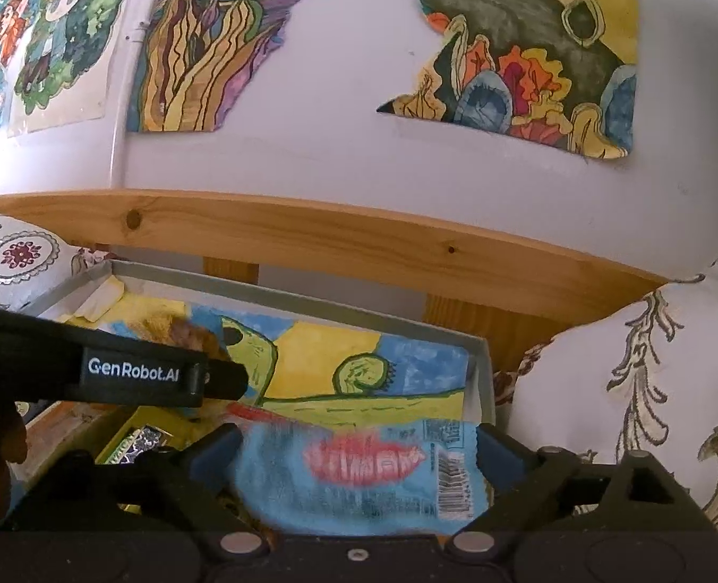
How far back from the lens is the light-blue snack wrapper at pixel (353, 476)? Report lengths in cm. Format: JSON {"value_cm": 11.3}
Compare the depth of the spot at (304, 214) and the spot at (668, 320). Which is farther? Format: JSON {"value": "spot at (304, 214)"}
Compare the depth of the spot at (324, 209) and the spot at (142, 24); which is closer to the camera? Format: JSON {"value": "spot at (324, 209)"}
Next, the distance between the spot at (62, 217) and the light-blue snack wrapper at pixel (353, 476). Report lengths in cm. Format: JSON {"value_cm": 41.5}
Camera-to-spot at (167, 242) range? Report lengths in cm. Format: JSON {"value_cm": 32.4}
